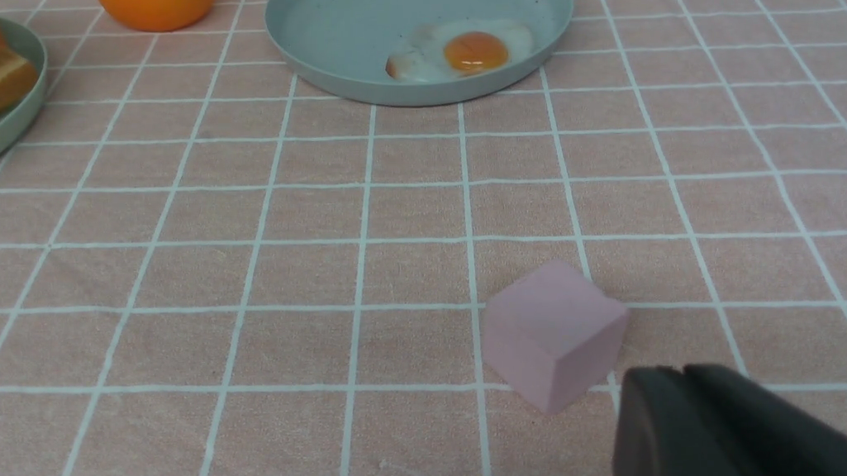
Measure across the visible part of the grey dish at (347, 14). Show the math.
Physical span: about 18.3 cm
Edge pixels: (265, 22), (569, 22)
Span in the image = 569 - 265 = 304 px
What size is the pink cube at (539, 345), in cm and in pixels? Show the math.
Physical span: about 4.7 cm
Edge pixels: (505, 381), (597, 286)
Span in the image = sqrt((597 - 505)^2 + (381 - 286)^2) = 132 px
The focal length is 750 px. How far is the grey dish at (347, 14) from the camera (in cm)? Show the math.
Distance = focal length * physical span / span in the image = 750 * 18.3 / 304 = 45.1 cm
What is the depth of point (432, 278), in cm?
31.4
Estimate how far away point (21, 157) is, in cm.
39.6
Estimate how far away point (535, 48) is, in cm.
43.7
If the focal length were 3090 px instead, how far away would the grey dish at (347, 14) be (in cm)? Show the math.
Distance = focal length * physical span / span in the image = 3090 * 18.3 / 304 = 186.0 cm
